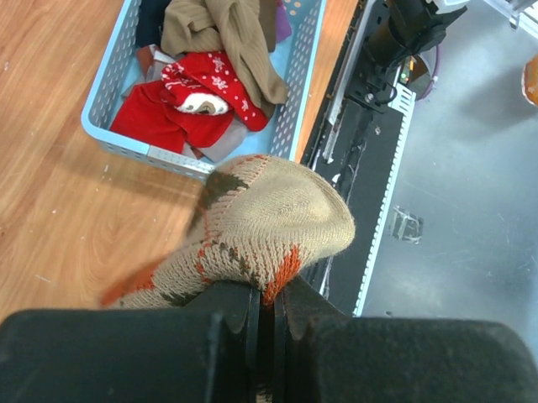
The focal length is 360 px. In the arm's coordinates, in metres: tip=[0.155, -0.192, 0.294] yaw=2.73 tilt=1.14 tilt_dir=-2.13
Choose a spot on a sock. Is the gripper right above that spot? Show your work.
Sock: at (272, 220)
Spot straight below the gripper: (266, 250)
Offset right in the image ~ -0.012 m
Offset up in the image ~ 0.003 m
Image right, in the arm's axes = (cos(yaw), sin(yaw)) = (cos(2.73), sin(2.73)) = (-0.916, 0.400)
Image up, in the arm's axes = (-sin(yaw), cos(yaw)) = (-0.400, -0.916)
Move = offset right * image right + offset up * image up = -0.012 * (-0.916, 0.400) + 0.003 * (-0.400, -0.916) = (0.010, -0.008) m
Goal = tip + move = (0.155, -0.192) + (0.010, -0.008) = (0.165, -0.200) m
Length of the move = sqrt(0.010**2 + (-0.008)**2) = 0.013 m
Lined up (within 0.02 m)? 0.013 < 0.02, so yes
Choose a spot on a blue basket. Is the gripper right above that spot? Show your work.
Blue basket: at (275, 142)
Spot straight below the gripper: (266, 250)
Offset right in the image ~ 0.089 m
Offset up in the image ~ 0.166 m
Image right, in the arm's axes = (cos(yaw), sin(yaw)) = (cos(2.73), sin(2.73)) = (-0.916, 0.400)
Image up, in the arm's axes = (-sin(yaw), cos(yaw)) = (-0.400, -0.916)
Move = offset right * image right + offset up * image up = 0.089 * (-0.916, 0.400) + 0.166 * (-0.400, -0.916) = (-0.148, -0.116) m
Goal = tip + move = (0.155, -0.192) + (-0.148, -0.116) = (0.007, -0.308) m
Length of the move = sqrt((-0.148)**2 + (-0.116)**2) = 0.188 m
Lined up (within 0.02 m)? 0.188 >= 0.02, so no
